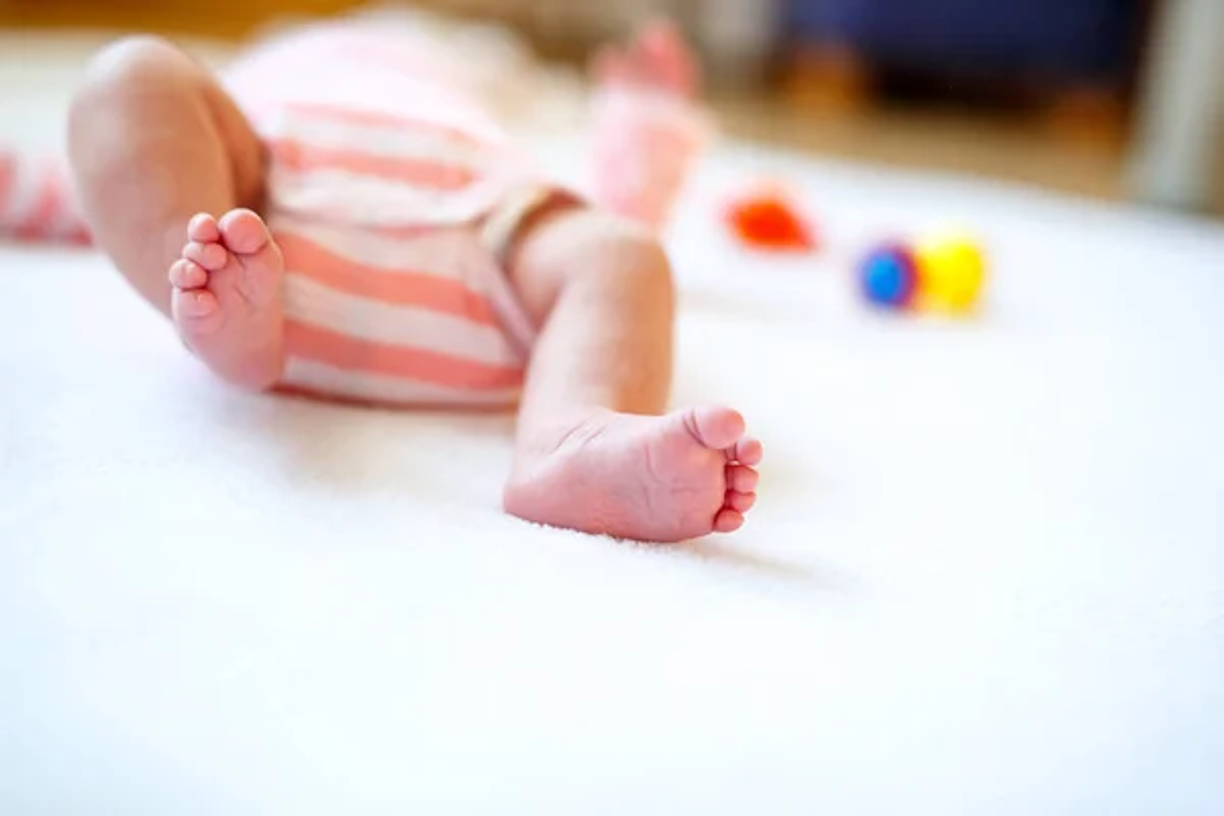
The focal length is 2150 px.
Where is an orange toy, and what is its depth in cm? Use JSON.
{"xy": [772, 223], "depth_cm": 105.1}
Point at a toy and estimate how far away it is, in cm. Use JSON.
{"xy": [925, 274], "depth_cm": 95.3}
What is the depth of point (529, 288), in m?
0.740
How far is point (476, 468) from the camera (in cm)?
70.6
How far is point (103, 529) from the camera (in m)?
0.633
